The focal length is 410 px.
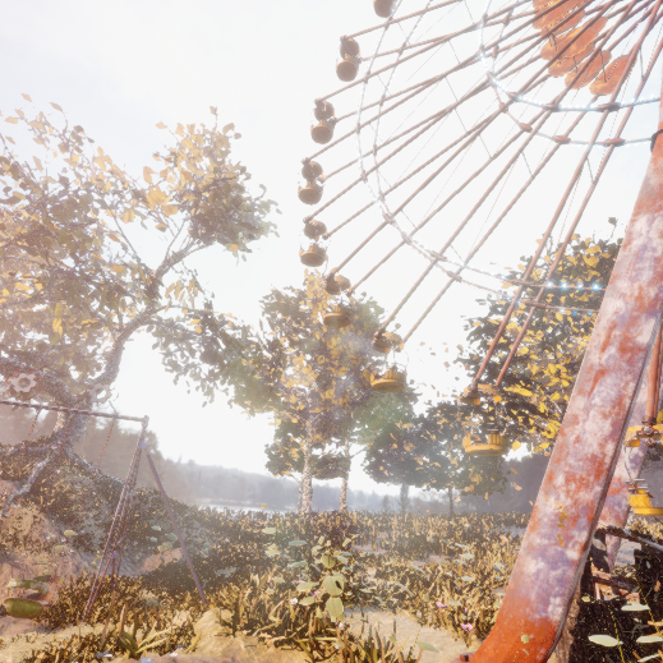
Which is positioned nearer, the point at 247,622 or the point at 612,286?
the point at 247,622

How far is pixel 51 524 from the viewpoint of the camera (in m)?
18.5

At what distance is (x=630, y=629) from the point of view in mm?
10028

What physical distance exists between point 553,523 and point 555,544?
1.60 ft

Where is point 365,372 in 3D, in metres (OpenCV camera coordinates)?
(3.64, 4.57, 43.57)

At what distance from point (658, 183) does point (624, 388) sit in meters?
6.33

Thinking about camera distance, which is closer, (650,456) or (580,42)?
(580,42)

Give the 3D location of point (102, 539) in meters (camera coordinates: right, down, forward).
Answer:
(-11.88, 10.87, 20.22)

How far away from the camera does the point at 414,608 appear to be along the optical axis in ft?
46.3

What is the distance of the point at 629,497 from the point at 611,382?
476cm

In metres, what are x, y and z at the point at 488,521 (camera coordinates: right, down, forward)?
(15.95, 19.52, 40.49)

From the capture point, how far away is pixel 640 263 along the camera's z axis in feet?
37.6

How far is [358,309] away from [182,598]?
40.3 metres

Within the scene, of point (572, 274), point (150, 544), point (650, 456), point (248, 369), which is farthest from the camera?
point (248, 369)

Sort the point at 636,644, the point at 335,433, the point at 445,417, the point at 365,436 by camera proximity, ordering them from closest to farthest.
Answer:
the point at 636,644 < the point at 445,417 < the point at 335,433 < the point at 365,436

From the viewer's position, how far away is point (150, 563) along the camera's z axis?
67.7 ft

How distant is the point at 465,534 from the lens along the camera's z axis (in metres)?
34.7

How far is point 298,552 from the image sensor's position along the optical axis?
24998 millimetres

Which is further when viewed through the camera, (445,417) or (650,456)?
(445,417)

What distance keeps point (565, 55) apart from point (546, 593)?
21976 mm

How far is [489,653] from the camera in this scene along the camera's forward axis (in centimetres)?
932

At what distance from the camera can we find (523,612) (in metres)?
9.24

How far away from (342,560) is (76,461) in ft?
68.6
